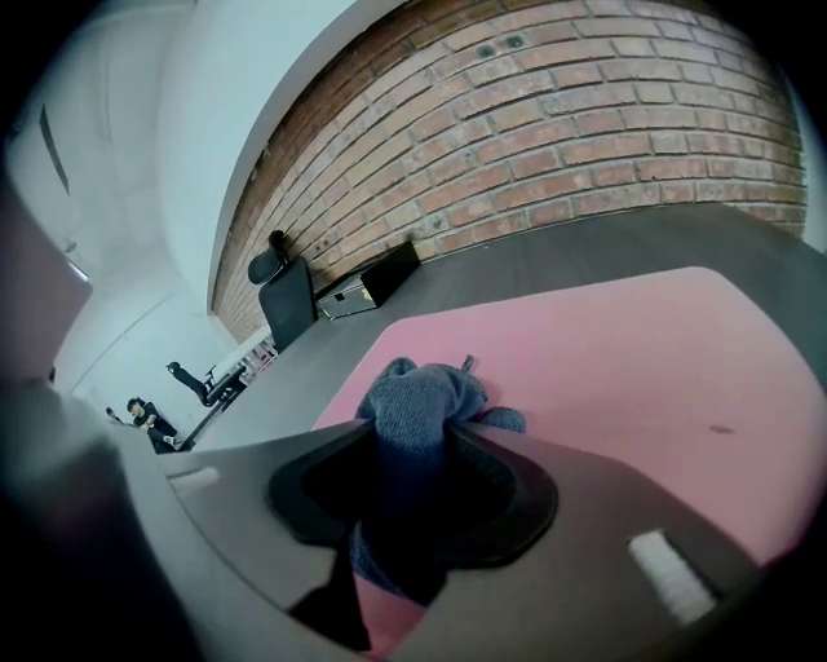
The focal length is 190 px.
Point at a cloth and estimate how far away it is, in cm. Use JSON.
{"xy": [408, 404], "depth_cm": 9.5}
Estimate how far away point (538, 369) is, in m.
0.129
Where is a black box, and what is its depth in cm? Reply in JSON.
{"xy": [366, 288], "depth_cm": 39.7}
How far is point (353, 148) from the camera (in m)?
0.438
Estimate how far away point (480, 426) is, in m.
0.087
